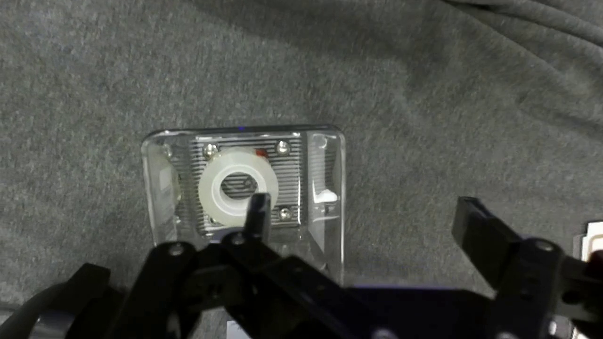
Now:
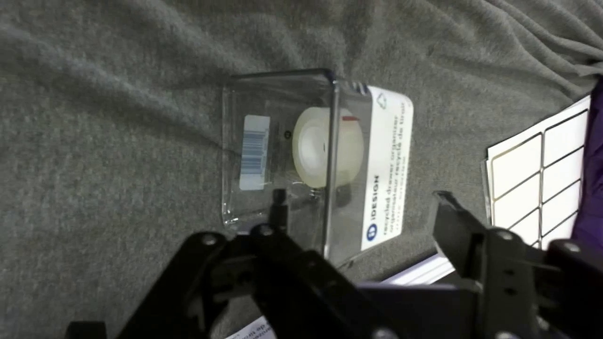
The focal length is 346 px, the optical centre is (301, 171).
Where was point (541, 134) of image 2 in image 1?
out of view
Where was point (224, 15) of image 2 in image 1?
[287, 36]
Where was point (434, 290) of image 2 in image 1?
on the gripper
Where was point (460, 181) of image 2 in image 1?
hidden
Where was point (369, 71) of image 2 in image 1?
[435, 107]
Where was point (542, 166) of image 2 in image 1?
out of view
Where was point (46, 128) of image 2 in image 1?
[129, 109]
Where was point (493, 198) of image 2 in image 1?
hidden
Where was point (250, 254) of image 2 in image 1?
on the gripper
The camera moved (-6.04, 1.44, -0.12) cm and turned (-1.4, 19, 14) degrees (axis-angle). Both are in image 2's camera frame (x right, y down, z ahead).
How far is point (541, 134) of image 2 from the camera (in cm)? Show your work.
Same point in image 1: out of view, so can't triangulate
Depth ≈ 43.1 cm
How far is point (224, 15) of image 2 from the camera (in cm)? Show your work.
Same point in image 1: (287, 36)
Lens distortion: small
Corrected for the turn = (287, 36) rotated by (1.4, -19, -14) degrees = (128, 37)
Disparity in x = 128 − 224 = -96 px
Pixels from centre = 128 − 301 = -173 px
Depth = (focal length × move right − pixels from centre × move ahead) ÷ disparity = (346 × (-6.04) − (-173) × (-0.12)) ÷ (-96) = (-2089.84 − 20.76) ÷ (-96) = -2110.6 ÷ (-96) = 22.0 cm
